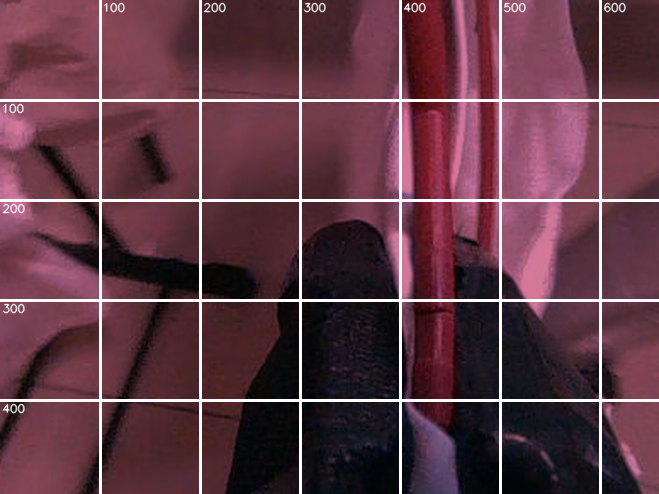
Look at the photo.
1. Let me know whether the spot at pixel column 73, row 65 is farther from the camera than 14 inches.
yes
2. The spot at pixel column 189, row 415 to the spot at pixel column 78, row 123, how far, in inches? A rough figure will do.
about 16 inches
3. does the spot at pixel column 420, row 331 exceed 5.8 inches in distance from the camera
no
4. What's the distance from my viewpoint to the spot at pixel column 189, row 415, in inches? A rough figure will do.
about 35 inches
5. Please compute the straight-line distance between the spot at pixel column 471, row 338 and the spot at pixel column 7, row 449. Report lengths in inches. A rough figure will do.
about 38 inches
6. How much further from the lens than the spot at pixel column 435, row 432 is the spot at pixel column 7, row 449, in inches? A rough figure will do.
about 33 inches
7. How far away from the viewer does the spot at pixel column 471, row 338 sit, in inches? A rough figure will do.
about 3 inches
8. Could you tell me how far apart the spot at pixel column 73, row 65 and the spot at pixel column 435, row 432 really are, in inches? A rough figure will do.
about 26 inches
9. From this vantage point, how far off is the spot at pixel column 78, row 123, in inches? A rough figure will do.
about 27 inches
